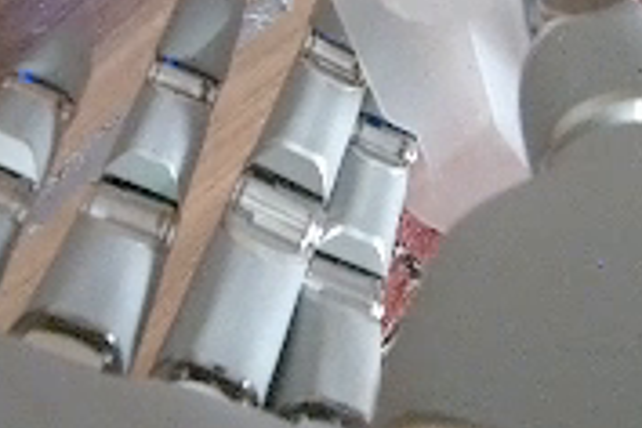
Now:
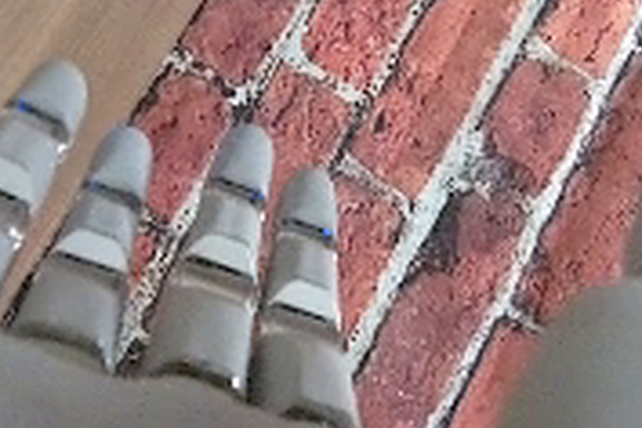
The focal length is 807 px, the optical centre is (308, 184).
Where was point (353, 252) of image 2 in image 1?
out of view
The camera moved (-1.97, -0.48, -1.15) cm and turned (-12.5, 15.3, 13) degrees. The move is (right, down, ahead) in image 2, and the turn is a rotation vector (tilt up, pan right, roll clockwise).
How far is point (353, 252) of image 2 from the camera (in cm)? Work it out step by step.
In image 1: out of view, so can't triangulate
Depth by eye: about 53.3 cm
